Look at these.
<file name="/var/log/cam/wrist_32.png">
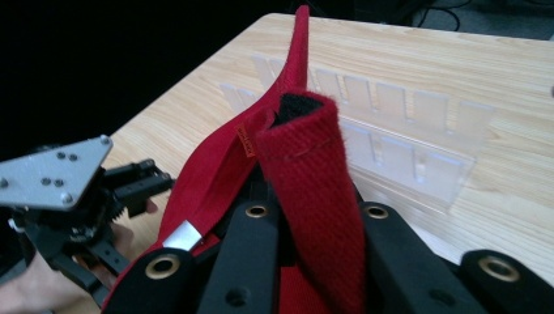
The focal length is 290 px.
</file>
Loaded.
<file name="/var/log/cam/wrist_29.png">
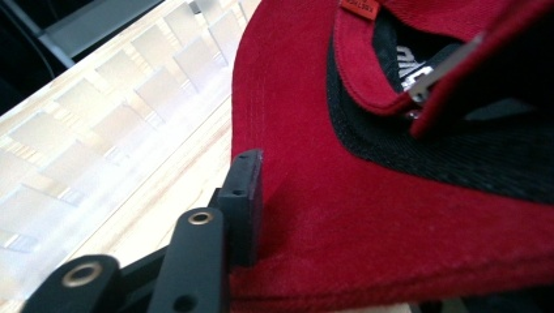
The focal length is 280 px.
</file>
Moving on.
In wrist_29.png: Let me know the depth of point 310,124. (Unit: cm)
18cm
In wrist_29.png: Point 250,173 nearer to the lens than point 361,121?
yep
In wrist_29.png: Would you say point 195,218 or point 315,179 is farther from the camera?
point 315,179
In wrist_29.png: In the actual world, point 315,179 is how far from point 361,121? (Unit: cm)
4cm
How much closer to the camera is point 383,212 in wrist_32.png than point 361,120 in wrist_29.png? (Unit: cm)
7cm
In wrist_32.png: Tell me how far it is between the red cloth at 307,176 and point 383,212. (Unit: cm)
3cm
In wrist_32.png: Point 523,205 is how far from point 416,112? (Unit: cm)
12cm
